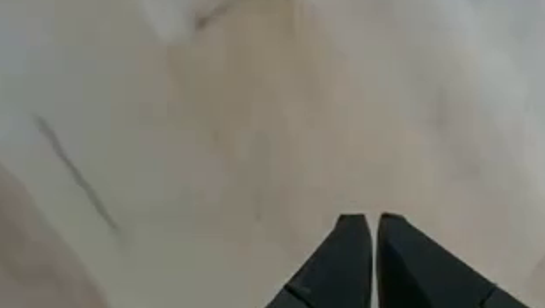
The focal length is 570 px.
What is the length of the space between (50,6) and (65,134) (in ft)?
0.102

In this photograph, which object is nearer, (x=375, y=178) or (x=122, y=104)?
(x=122, y=104)

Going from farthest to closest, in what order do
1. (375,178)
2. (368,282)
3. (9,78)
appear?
(375,178) → (9,78) → (368,282)

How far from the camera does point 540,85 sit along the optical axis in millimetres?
190

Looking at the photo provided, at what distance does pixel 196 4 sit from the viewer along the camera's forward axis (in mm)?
153

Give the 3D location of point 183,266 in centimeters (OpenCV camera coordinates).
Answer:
(-2.2, 2.8, 14.8)

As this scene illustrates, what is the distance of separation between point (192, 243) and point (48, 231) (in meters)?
0.034

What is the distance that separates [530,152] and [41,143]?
0.148 m

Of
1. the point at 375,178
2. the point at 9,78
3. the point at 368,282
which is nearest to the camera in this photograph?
the point at 368,282

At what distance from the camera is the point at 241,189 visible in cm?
15.4

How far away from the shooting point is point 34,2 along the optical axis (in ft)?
0.462

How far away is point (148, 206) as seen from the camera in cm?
14.6

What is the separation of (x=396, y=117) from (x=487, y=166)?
1.46 inches

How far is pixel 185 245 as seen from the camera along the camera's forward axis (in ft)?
0.487

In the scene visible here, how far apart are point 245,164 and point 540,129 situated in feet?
0.345

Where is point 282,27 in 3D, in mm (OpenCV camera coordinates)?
(3, -35, 161)

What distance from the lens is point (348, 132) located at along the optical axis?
0.541ft

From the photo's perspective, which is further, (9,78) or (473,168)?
(473,168)

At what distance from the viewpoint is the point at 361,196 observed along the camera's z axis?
16.5 cm

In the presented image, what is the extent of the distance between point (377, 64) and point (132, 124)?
72 millimetres

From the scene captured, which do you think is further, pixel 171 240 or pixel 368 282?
pixel 171 240

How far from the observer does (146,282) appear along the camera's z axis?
145 millimetres

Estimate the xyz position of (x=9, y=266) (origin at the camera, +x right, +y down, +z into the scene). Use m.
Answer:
(-0.059, 0.026, 0.136)
